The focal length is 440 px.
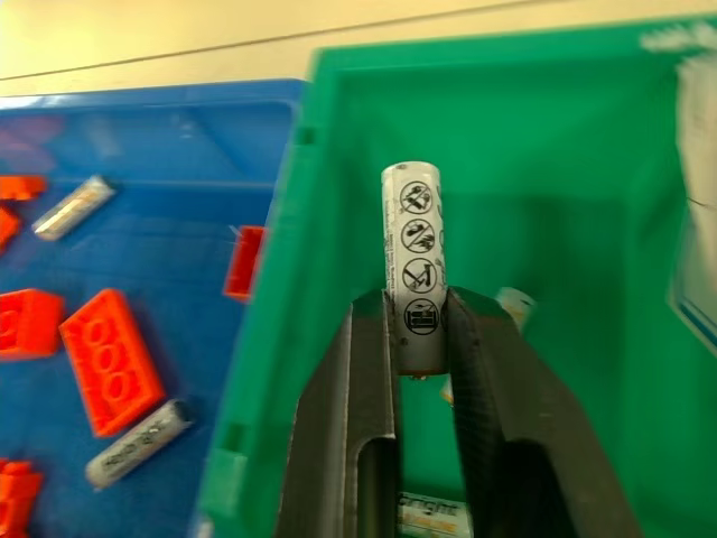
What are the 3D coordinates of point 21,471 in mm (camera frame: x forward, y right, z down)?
(210, -159, 97)

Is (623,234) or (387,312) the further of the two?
(623,234)

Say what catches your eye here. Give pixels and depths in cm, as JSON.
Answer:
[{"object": "battery", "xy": [410, 259], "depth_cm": 9.4}]

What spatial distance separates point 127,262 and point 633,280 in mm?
247

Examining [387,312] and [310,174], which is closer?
[387,312]

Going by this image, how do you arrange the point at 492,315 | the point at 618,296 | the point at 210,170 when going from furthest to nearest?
the point at 210,170
the point at 618,296
the point at 492,315

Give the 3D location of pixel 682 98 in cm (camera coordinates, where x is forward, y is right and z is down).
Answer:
(12.1, 9.1, -4.7)

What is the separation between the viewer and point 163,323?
0.729ft

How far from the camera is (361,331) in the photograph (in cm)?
7.5

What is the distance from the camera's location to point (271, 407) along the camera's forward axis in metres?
0.121

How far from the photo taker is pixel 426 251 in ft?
0.310

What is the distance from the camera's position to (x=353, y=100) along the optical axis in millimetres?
157

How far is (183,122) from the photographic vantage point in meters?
0.204

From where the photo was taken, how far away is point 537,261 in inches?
7.05

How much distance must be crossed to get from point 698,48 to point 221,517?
17.3 centimetres

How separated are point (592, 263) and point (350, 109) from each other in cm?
11.3

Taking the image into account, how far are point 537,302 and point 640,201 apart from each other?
5.5 centimetres

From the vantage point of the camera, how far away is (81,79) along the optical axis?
0.325 metres
